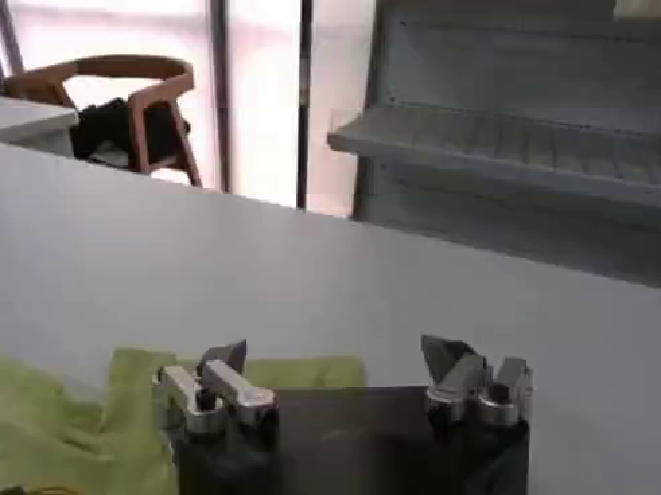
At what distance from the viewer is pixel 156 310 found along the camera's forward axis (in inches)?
12.68

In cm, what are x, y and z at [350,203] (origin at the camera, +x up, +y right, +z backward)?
(14.9, 6.8, -153.7)

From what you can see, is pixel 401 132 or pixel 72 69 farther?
pixel 72 69

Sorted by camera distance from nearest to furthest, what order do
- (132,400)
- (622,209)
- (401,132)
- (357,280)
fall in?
(132,400), (357,280), (401,132), (622,209)

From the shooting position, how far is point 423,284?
372mm

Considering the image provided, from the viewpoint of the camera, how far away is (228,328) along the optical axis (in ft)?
1.010

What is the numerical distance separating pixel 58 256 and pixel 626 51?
4.025 ft

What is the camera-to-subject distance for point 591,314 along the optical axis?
34.8cm

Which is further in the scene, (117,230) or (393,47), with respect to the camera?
(393,47)

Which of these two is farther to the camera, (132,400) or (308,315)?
(308,315)

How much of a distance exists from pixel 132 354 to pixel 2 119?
70.9 centimetres

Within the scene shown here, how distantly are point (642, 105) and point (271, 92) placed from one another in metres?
1.176

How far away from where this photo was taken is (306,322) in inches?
12.59

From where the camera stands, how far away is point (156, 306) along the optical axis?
327 mm

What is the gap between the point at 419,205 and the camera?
135.9 centimetres

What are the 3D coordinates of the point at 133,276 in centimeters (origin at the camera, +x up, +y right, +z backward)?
(-2.4, -16.0, -35.9)

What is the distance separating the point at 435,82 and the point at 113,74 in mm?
1297

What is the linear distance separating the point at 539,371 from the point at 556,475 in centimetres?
7.7

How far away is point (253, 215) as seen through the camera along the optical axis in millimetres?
469

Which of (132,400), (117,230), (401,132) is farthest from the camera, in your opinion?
(401,132)

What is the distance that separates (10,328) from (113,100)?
56.05 inches

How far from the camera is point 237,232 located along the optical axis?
43.6 centimetres

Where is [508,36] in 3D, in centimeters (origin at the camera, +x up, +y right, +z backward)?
(52.4, 44.3, -111.9)
